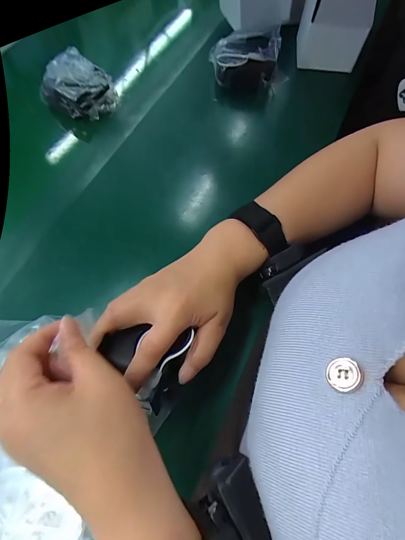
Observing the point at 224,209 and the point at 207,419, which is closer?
the point at 207,419

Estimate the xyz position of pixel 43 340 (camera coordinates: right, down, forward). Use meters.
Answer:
(-0.102, 0.045, 0.189)

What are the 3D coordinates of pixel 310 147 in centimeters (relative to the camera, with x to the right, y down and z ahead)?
(26.2, -29.7, 71.0)

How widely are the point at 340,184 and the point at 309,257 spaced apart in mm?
79

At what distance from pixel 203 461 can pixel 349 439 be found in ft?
0.587

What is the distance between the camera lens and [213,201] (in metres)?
0.966

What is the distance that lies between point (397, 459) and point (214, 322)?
14.1cm

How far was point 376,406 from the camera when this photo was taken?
13.8 cm

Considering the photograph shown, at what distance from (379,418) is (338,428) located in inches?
0.75

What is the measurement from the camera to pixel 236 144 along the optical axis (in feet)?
2.373

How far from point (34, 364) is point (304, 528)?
0.542ft

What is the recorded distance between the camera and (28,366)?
0.554 feet

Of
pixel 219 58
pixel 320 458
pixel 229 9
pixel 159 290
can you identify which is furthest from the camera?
pixel 229 9

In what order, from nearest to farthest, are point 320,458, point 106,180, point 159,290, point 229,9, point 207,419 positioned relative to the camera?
point 320,458, point 159,290, point 207,419, point 229,9, point 106,180

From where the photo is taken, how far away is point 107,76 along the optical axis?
0.404 meters

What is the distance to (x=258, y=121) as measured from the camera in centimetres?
61.2

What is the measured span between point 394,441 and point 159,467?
0.120 m

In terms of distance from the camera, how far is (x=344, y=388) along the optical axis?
0.483 ft

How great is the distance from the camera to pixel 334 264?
0.223 m

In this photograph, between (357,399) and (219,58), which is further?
(219,58)

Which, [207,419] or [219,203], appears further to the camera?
[219,203]

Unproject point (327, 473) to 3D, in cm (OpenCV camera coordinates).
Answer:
(5.7, 9.4, 13.5)

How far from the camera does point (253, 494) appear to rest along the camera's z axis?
17.1 cm
